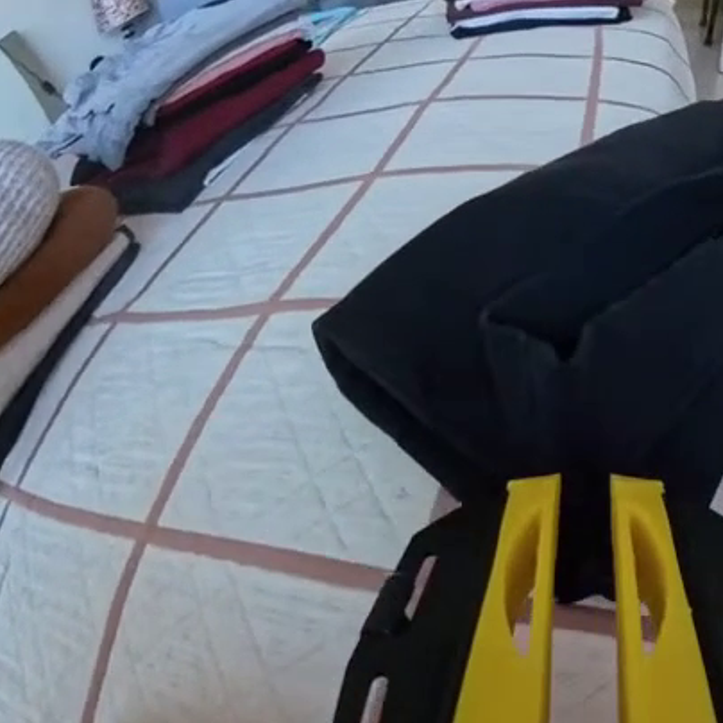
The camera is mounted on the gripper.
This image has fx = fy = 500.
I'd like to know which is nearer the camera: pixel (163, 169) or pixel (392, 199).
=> pixel (392, 199)
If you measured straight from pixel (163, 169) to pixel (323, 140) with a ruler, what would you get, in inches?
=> 7.8 inches
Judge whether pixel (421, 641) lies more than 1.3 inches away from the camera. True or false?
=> true
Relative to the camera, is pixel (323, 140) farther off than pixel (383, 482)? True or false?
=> true
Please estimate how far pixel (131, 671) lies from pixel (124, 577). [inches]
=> 2.4 inches
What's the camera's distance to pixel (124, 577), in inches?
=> 11.9 inches
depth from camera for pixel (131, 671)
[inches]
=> 10.1 inches
